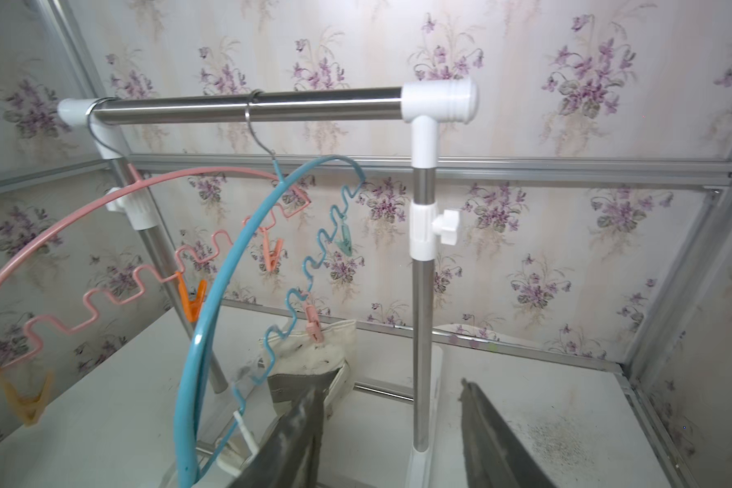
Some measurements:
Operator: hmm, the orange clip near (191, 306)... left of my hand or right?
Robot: Left, judging by the image.
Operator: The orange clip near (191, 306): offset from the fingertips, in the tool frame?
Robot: The fingertips will meet the orange clip near (191, 306) after a gripper-frame move of 29.1 cm to the left, 17.4 cm down and 25.8 cm forward.
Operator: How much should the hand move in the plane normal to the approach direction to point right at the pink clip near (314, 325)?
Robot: The in-plane displacement from the gripper axis to the pink clip near (314, 325) amounts to 10.6 cm to the left and 19.0 cm down.
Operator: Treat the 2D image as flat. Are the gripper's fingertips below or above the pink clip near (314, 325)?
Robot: In the 2D image, the gripper's fingertips are below the pink clip near (314, 325).
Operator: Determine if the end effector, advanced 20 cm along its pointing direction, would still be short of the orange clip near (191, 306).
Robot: yes
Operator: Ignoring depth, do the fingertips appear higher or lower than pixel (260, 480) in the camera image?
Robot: The fingertips are higher in the camera image.
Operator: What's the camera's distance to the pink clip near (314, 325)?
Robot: The pink clip near (314, 325) sits about 39.6 cm away.
